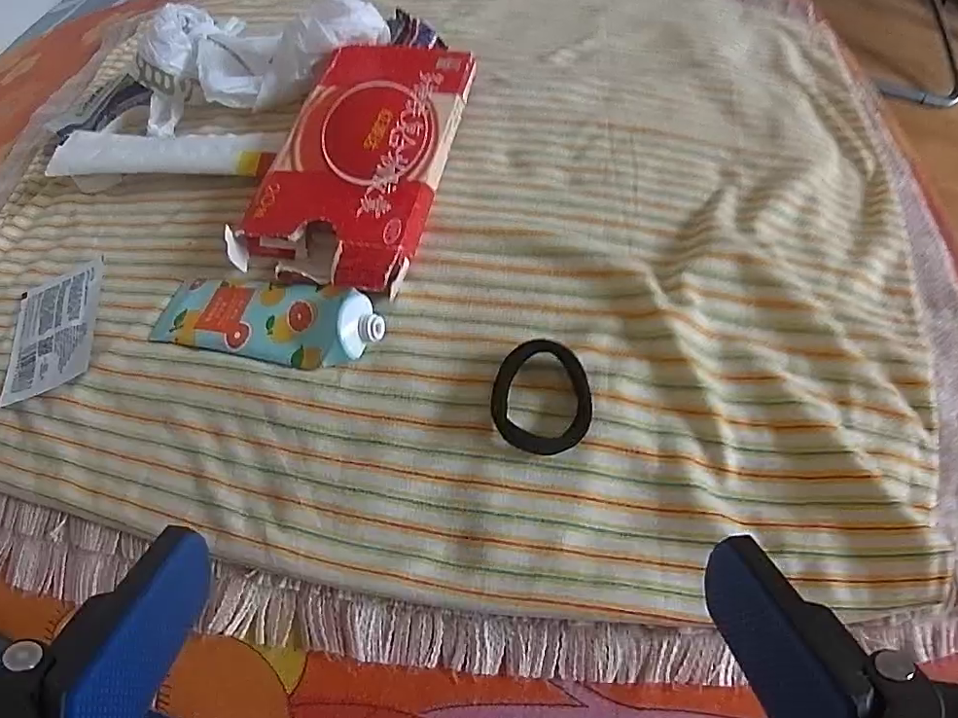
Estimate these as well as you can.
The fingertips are 6.1 cm off the tabletop.
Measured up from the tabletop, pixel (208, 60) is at 3.9 cm.
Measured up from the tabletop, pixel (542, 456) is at 0.0 cm.
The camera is 18.9 cm above the tabletop.
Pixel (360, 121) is 2.7 cm above the tabletop.
